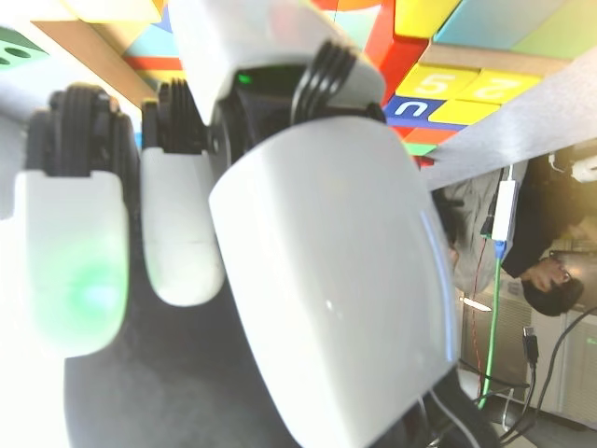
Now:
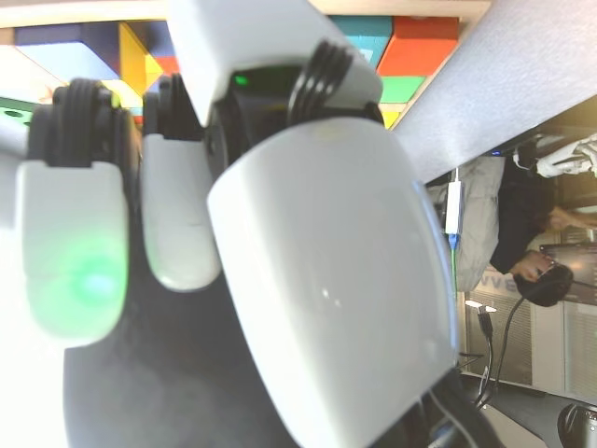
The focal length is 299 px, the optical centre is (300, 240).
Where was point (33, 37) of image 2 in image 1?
out of view
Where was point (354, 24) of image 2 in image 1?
out of view
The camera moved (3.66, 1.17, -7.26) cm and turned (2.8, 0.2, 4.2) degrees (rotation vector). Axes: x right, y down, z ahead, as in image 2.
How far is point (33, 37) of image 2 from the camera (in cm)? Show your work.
In image 1: out of view, so can't triangulate
Estimated depth ≈ 11.6 cm
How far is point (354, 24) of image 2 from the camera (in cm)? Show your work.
In image 1: out of view, so can't triangulate
Estimated depth ≈ 12.6 cm
